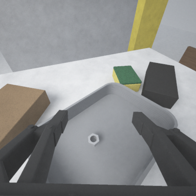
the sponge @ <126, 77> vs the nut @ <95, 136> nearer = the nut
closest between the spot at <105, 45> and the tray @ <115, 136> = the tray @ <115, 136>
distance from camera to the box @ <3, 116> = 0.189 m
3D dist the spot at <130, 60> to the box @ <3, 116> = 0.438 m
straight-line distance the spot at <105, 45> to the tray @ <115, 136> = 0.566 m
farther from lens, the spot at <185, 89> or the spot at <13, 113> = the spot at <185, 89>
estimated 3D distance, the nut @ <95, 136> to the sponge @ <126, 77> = 0.181 m
